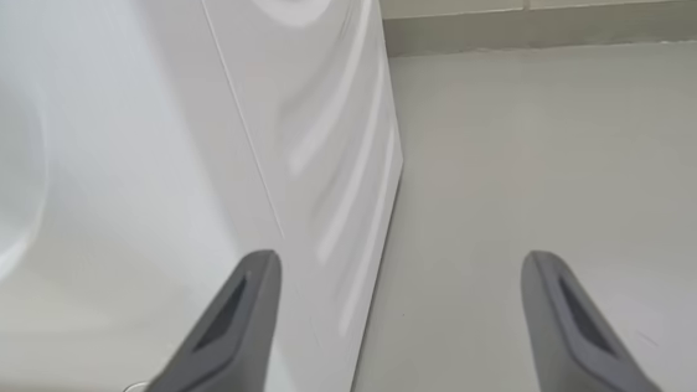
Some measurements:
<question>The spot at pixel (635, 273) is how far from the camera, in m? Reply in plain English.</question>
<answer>The z-distance from the camera to the spot at pixel (635, 273) is 0.655 m.</answer>
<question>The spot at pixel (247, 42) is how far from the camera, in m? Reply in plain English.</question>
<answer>The z-distance from the camera to the spot at pixel (247, 42) is 0.375 m.</answer>
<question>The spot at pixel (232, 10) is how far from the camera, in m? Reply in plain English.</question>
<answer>The z-distance from the camera to the spot at pixel (232, 10) is 0.359 m.</answer>
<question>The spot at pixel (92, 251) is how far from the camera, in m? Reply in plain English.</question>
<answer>The z-distance from the camera to the spot at pixel (92, 251) is 0.389 m.</answer>
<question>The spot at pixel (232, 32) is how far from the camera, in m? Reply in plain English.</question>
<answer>The z-distance from the camera to the spot at pixel (232, 32) is 0.359 m.</answer>
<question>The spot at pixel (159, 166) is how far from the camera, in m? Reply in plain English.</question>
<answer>The z-distance from the camera to the spot at pixel (159, 166) is 0.330 m.</answer>
